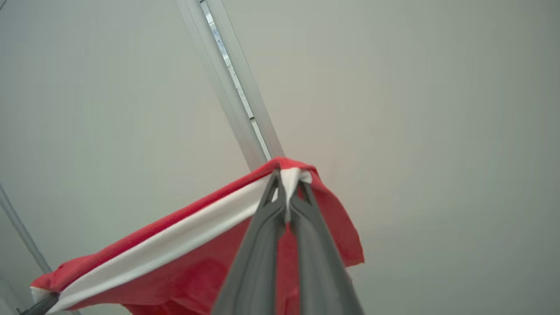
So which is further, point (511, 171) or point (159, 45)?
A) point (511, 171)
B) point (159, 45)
B
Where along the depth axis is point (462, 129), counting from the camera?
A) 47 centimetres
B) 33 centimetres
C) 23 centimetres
B
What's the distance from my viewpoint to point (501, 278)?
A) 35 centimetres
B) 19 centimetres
A
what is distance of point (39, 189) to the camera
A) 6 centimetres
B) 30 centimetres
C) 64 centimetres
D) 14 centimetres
C
